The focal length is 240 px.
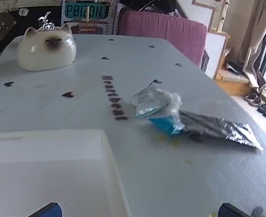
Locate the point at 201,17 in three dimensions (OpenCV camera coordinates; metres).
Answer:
(0.617, -0.862, 2.033)

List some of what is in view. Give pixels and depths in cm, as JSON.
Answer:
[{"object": "white cat-shaped ornament", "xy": [46, 48], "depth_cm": 59.6}, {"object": "blue packet", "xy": [166, 126], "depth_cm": 43.1}, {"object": "white tray", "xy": [23, 140], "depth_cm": 30.3}, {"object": "flat black packet", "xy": [216, 129], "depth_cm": 45.8}]

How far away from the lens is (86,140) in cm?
32.7

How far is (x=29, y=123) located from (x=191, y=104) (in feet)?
1.187

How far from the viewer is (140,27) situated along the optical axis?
5.880 feet

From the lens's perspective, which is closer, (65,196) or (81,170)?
(65,196)

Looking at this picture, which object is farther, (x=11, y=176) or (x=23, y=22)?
(x=23, y=22)

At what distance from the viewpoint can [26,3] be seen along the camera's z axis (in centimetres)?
167.9

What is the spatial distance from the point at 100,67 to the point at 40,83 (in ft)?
0.639

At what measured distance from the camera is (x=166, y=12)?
6.157 ft

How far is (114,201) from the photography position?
26.5 centimetres

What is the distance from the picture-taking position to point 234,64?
276.4 cm

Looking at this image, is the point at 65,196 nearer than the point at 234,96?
Yes

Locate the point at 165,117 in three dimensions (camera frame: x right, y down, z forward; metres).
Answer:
(0.064, 0.016, 0.465)

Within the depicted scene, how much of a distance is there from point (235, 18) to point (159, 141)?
8.907ft

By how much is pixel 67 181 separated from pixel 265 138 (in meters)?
0.433

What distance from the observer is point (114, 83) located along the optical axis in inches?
23.33

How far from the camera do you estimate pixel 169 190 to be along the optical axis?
0.312 metres
